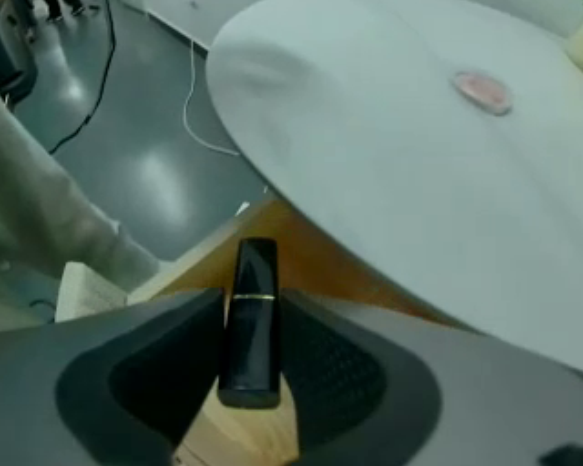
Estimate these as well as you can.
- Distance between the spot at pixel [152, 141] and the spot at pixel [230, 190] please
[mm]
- Roughly 501 millimetres.
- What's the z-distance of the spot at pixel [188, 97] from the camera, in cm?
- It's 131 centimetres away.
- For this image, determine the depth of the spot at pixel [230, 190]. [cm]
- Maybe 106 centimetres.
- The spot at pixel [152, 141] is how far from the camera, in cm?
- Around 115 centimetres.
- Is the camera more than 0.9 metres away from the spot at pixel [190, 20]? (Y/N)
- Y
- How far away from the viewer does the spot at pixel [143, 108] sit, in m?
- I'd say 1.26 metres.
